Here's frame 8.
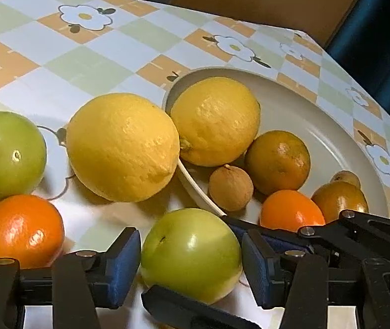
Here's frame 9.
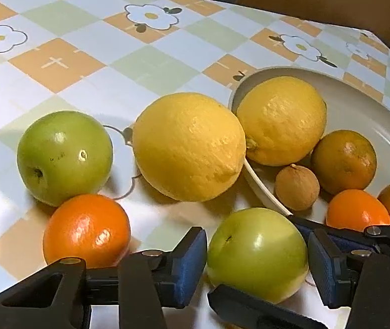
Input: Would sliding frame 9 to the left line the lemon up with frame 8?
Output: yes
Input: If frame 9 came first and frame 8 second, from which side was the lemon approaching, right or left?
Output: right
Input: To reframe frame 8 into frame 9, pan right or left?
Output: left
